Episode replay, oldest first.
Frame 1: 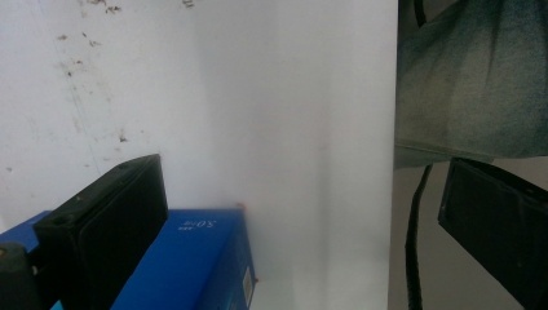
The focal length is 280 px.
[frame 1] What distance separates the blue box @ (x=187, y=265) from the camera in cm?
About 21.0 centimetres
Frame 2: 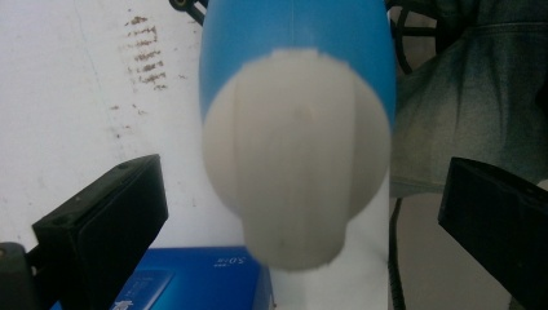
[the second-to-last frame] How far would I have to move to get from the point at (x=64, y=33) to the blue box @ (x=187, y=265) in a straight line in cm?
About 23.2 centimetres
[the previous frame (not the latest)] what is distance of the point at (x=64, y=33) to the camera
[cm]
About 24.9 centimetres
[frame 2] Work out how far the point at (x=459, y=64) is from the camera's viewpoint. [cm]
About 39.3 centimetres
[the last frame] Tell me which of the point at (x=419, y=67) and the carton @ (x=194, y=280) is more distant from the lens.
The point at (x=419, y=67)
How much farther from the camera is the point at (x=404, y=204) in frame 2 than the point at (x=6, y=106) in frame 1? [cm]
78.8 centimetres
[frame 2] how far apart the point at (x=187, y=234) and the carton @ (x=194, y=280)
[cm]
About 6.9 centimetres
